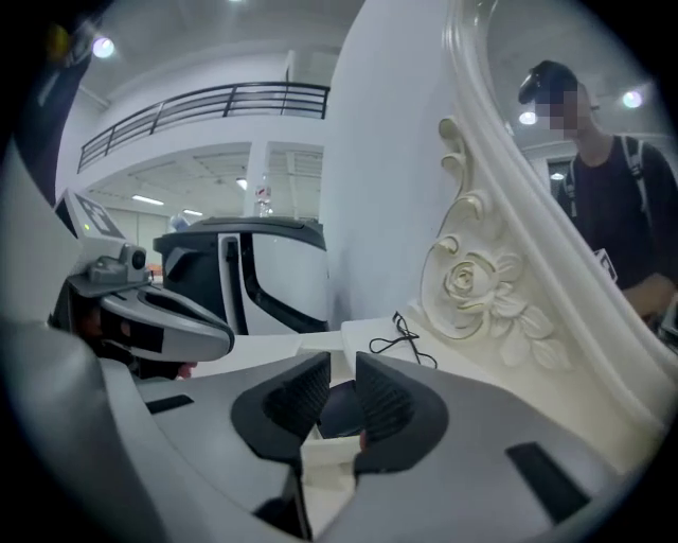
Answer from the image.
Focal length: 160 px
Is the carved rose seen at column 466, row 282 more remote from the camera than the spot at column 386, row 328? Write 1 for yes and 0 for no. 0
